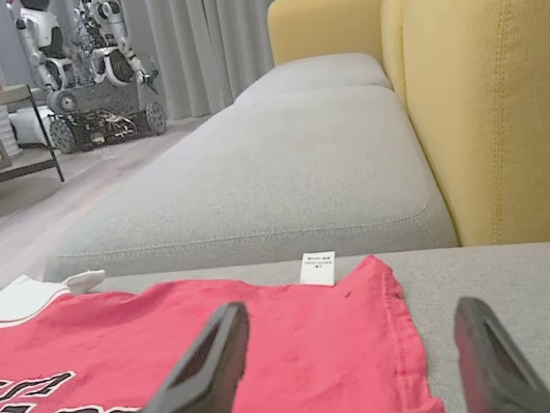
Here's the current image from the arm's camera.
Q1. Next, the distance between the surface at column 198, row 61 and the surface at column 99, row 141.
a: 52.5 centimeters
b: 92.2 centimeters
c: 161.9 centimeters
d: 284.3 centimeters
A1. b

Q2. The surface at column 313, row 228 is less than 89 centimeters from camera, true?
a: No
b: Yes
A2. b

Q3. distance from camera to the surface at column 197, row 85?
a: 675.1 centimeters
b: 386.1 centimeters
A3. b

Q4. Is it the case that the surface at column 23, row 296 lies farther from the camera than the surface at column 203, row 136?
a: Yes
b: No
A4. b

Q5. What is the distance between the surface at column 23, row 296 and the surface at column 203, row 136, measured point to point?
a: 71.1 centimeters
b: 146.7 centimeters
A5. a

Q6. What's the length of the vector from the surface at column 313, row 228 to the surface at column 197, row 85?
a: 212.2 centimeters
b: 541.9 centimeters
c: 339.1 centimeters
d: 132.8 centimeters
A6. c

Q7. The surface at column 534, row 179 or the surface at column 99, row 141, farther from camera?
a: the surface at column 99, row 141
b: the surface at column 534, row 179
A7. a

